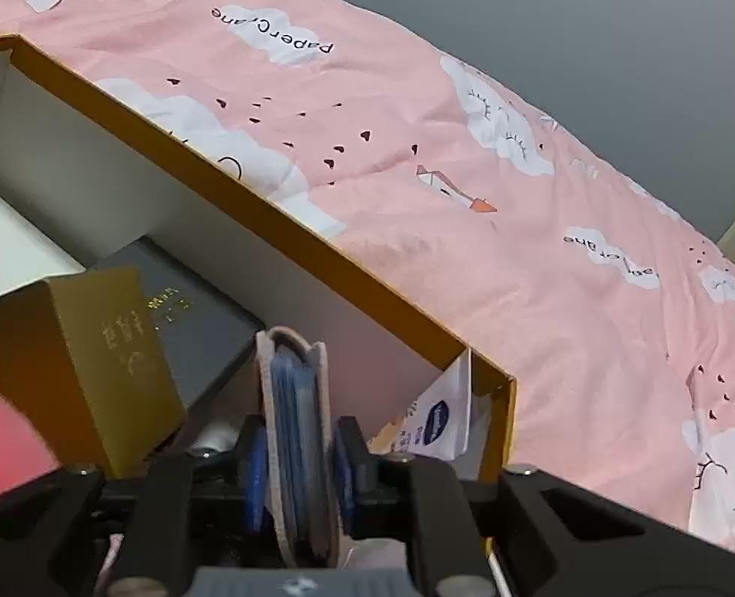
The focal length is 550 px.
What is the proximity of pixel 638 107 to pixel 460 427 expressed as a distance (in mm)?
1980

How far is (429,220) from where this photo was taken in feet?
1.32

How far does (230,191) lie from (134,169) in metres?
0.05

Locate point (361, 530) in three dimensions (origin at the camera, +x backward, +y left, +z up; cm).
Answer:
(-9.3, 0.0, -4.1)

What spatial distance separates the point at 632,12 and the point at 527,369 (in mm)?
1868

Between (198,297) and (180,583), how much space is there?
0.19m

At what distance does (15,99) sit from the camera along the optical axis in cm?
22.9

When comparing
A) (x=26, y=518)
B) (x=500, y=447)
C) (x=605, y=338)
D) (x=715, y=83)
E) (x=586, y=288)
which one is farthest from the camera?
(x=715, y=83)

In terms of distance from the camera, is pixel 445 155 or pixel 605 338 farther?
pixel 445 155

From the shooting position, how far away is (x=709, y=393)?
19.78 inches

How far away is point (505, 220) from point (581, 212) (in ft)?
0.85

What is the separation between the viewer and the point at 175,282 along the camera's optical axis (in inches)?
9.33

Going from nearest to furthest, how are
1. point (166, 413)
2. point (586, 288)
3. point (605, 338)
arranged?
point (166, 413) → point (605, 338) → point (586, 288)

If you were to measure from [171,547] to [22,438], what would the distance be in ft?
0.23

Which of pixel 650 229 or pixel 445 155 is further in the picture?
pixel 650 229

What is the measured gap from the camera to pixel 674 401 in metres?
0.40

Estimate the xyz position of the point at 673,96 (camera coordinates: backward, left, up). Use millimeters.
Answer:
(-1706, -1122, 715)

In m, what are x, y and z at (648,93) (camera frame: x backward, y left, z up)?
(-1.731, -1.027, 0.723)

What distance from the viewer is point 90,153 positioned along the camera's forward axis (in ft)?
0.76

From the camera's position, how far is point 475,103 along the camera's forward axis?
78.6 centimetres

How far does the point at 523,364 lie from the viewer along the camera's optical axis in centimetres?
31.6

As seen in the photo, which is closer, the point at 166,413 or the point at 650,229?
the point at 166,413

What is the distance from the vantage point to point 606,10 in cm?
164.1
